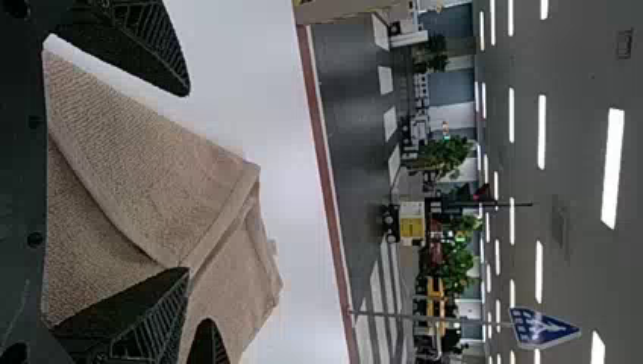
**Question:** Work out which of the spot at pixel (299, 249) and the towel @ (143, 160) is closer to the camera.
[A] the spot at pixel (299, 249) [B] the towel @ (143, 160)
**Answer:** B

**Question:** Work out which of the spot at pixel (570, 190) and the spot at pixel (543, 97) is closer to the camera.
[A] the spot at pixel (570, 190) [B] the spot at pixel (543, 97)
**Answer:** A

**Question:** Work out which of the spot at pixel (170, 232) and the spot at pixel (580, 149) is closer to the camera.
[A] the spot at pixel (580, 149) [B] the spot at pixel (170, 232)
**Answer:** B

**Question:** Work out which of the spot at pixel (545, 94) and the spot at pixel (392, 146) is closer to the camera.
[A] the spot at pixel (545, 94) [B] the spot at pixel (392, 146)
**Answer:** A

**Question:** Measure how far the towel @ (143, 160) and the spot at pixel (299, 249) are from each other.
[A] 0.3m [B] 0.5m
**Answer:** A

